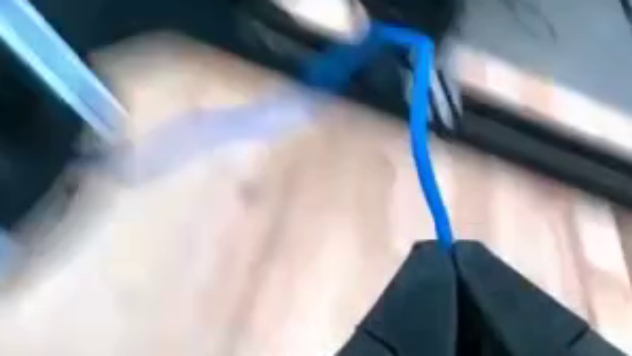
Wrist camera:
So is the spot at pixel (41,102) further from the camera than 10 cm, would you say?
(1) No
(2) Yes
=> (2) Yes
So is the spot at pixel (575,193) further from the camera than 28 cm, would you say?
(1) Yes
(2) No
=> (1) Yes
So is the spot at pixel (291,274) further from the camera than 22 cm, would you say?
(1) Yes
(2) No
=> (1) Yes
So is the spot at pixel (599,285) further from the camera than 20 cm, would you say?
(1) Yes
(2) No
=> (1) Yes
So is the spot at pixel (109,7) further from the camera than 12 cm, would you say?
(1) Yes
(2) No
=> (1) Yes
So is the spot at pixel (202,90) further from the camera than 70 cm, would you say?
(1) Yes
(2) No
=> (2) No
